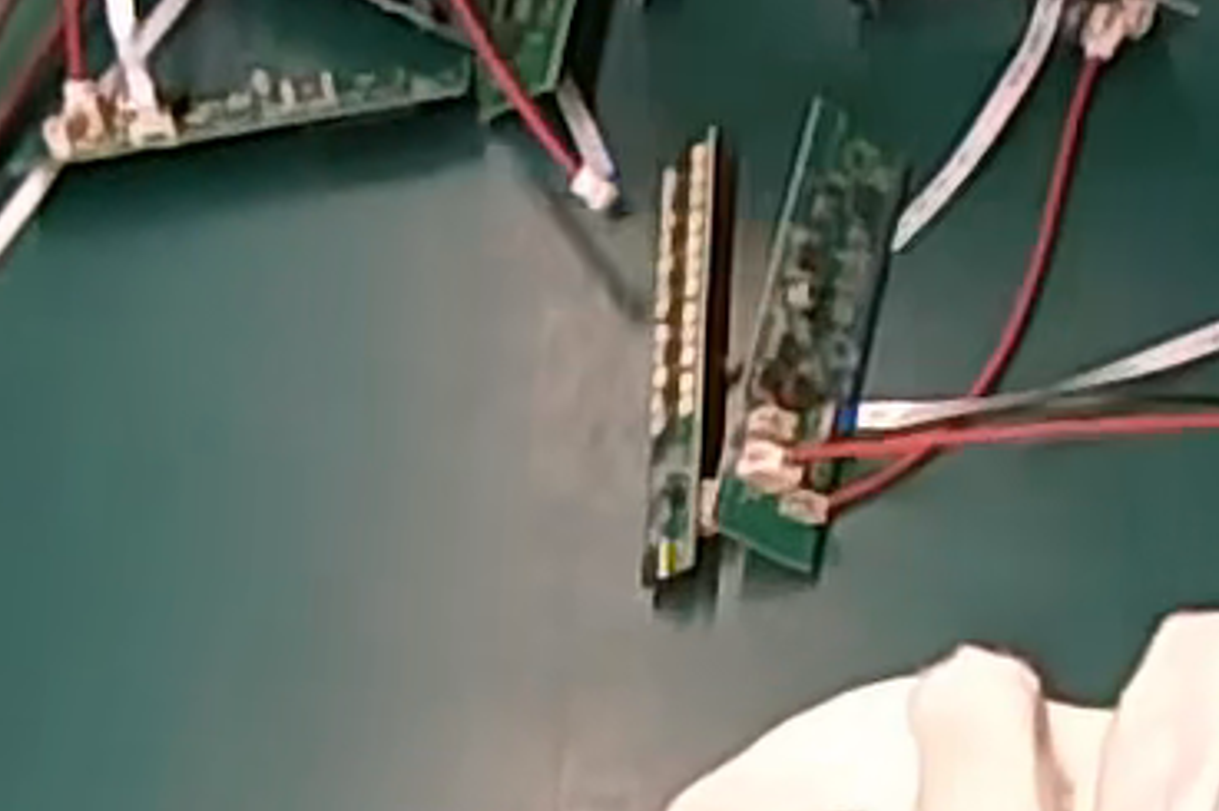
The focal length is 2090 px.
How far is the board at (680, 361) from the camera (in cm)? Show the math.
Opposite edges: (700, 138), (668, 589)
True span ≈ 8.0 cm
Apparent span = √((700 − 668)² + (589 − 138)²) = 452 px
Distance from the camera = focal length × true span ÷ apparent span = 2090 × 8.0 ÷ 452 = 37.0 cm
